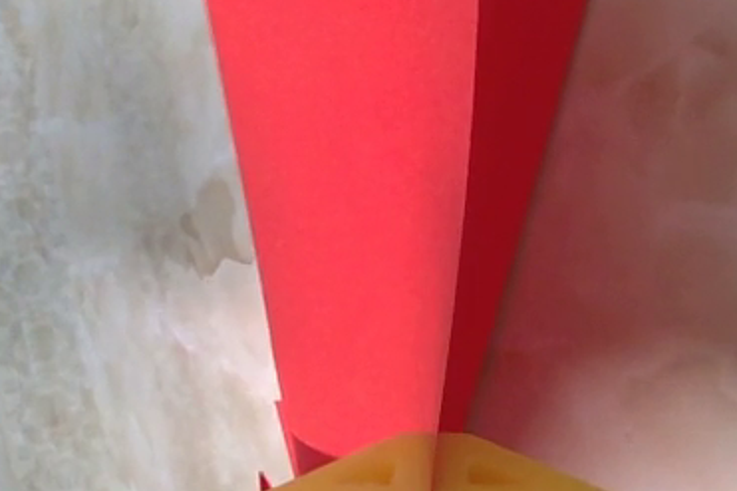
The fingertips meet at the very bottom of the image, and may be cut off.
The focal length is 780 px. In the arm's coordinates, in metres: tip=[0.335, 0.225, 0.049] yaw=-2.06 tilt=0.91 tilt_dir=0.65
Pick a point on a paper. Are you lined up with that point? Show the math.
Paper: at (398, 4)
Going straight down, the gripper lands at: (633, 388)
Offset right in the image ≈ -0.040 m
Offset up in the image ≈ 0.059 m
Image right, in the arm's axes = (cos(yaw), sin(yaw)) = (cos(-2.06), sin(-2.06)) = (-0.470, -0.883)
Image up, in the arm's axes = (-sin(yaw), cos(yaw)) = (0.883, -0.470)
Move = offset right × image right + offset up × image up = -0.040 × (-0.470, -0.883) + 0.059 × (0.883, -0.470) = (0.071, 0.008) m
Goal = tip + move = (0.335, 0.225) + (0.071, 0.008) = (0.406, 0.233) m
Distance to move = √(0.071² + 0.008²) = 0.071 m
Lined up (within 0.02 m)? 0.071 ≥ 0.02, so no
